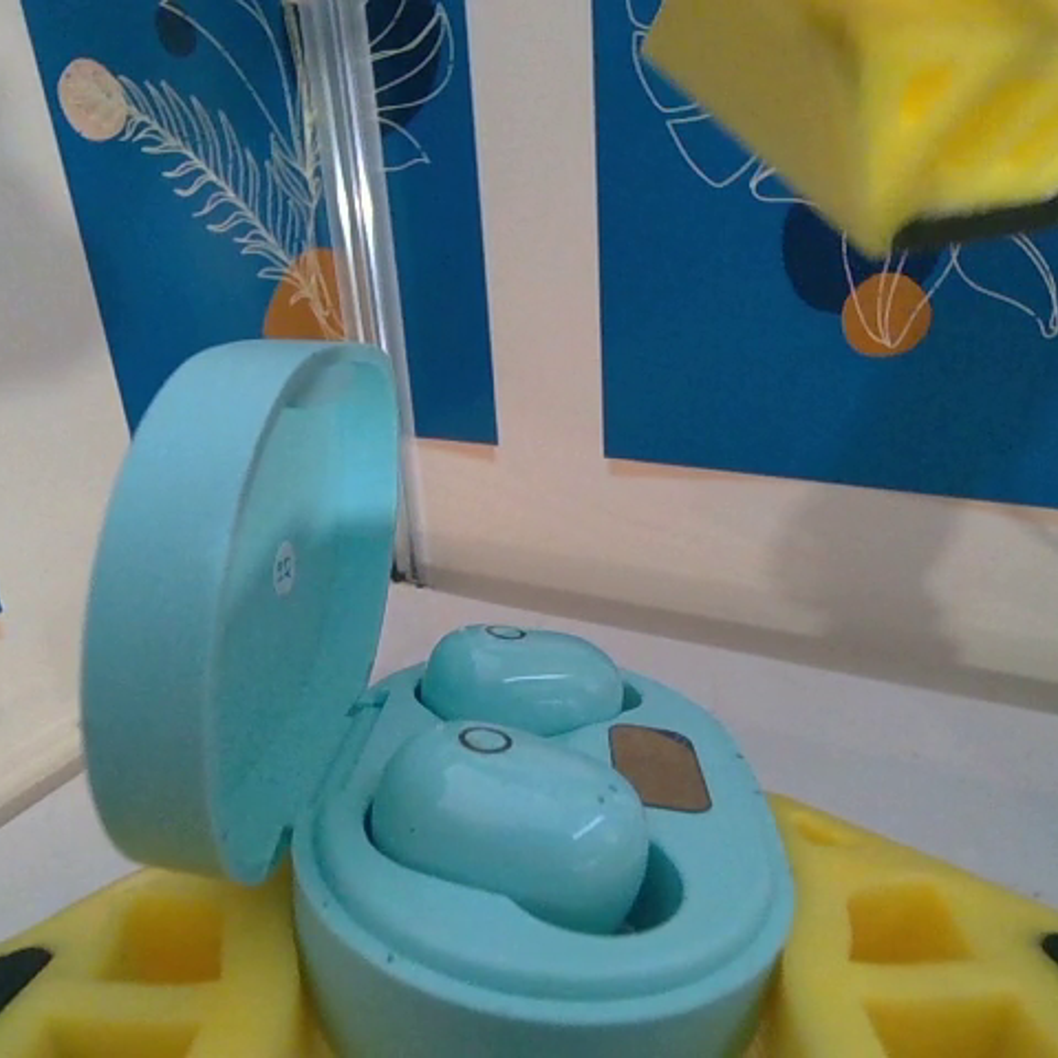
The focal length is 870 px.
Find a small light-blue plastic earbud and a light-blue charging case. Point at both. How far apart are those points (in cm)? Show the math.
Small light-blue plastic earbud: pixel (497, 810), depth ≈ 5.9 cm
Light-blue charging case: pixel (208, 803), depth ≈ 5.3 cm
Difference in the image plane ≈ 1.8 cm
Depth difference = 5.9 - 5.3 = 0.6 cm
Straight-line distance = √(difference in the image plane² + depth difference²) = √(1.8² + 0.6²) = 1.9 cm
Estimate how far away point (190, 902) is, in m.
0.067
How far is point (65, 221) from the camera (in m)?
0.571
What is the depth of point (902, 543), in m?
0.679
